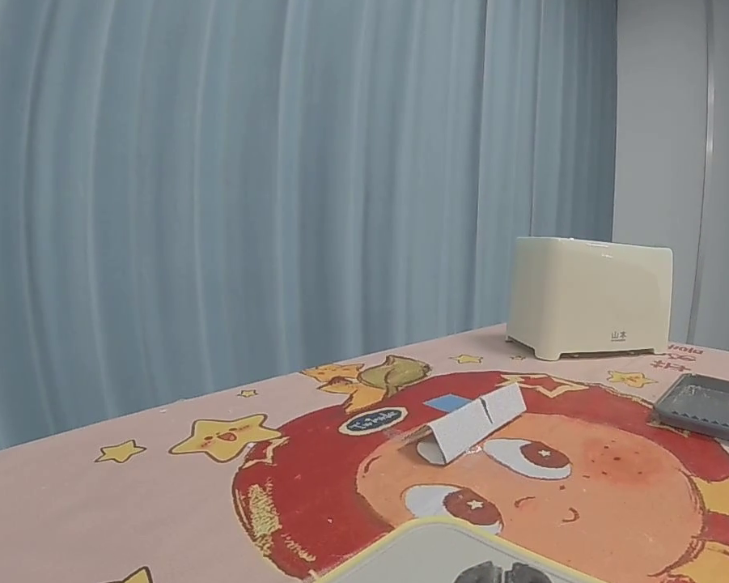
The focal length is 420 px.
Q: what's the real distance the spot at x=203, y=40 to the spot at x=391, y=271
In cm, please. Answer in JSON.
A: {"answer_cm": 75}
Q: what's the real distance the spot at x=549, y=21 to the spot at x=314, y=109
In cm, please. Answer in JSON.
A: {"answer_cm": 142}
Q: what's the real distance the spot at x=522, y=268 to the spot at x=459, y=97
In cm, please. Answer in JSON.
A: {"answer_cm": 100}
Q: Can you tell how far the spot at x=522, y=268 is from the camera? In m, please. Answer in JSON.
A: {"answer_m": 0.56}
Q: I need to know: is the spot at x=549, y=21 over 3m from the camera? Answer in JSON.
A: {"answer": false}
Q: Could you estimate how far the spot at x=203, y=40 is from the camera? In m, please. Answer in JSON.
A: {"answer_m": 0.81}
